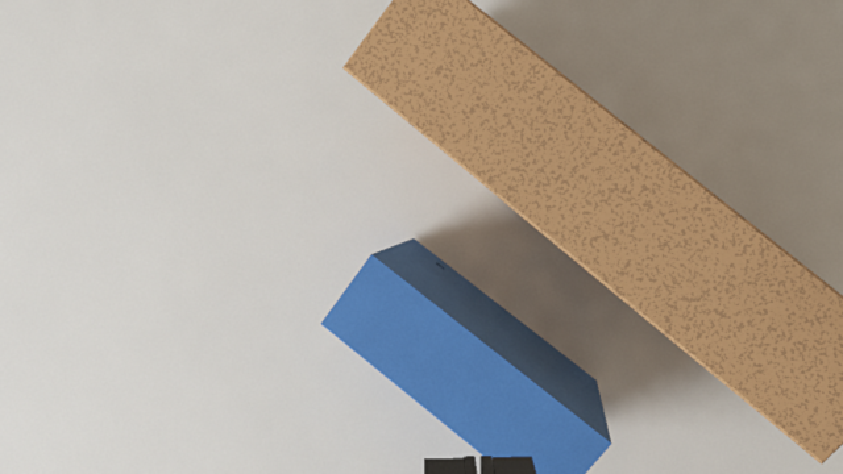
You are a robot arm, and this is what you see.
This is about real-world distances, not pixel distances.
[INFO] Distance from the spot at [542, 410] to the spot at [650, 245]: 0.06 metres
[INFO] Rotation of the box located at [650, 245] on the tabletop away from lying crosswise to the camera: 39°
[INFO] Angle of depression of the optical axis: 78°
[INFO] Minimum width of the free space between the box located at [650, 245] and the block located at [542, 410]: 0.03 metres
